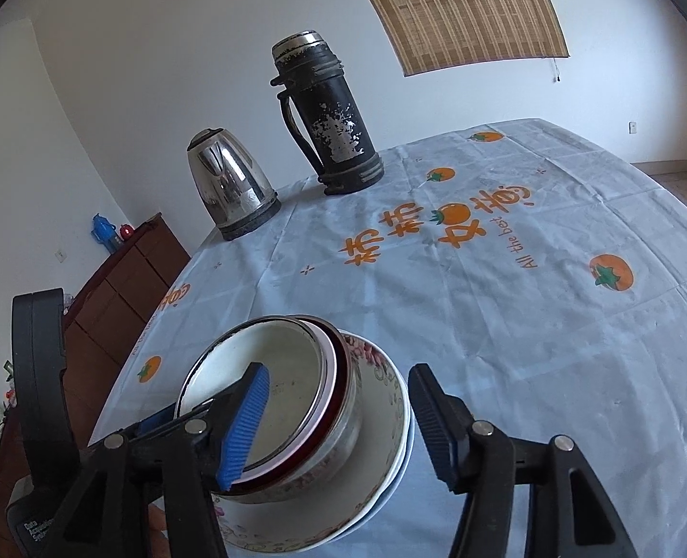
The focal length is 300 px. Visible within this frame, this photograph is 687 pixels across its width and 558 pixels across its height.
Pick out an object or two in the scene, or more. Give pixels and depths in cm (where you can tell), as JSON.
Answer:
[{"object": "floral plate", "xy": [381, 422], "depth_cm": 17.3}, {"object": "steel kettle", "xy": [234, 186], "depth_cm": 58.2}, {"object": "red-rimmed bowl", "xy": [340, 383], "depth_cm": 13.5}, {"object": "brown cabinet", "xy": [127, 283], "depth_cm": 174.0}, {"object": "worn black thermos", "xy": [328, 114], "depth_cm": 46.8}, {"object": "white enamel bowl", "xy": [295, 369]}]

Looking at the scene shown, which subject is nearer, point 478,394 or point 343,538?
point 343,538

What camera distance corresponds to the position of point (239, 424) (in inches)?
3.30

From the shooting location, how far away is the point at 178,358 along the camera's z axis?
1.189ft

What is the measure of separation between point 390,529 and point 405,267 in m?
0.260

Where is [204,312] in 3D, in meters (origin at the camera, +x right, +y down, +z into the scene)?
(-0.220, 0.052, 0.429)

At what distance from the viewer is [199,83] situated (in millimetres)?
1468

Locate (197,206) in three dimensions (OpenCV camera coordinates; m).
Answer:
(-1.157, -0.591, 2.102)

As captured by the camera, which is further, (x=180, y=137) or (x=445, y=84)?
(x=180, y=137)

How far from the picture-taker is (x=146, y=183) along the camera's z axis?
6.471ft

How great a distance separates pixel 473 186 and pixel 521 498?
0.417 metres

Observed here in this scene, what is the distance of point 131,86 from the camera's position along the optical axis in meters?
1.418

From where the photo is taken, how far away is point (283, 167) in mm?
1860

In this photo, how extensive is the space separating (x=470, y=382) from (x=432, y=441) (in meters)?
0.133

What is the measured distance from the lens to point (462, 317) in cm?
24.6

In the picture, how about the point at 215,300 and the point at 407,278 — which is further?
the point at 215,300

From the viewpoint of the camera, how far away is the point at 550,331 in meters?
0.196

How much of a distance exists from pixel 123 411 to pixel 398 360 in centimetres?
40.1
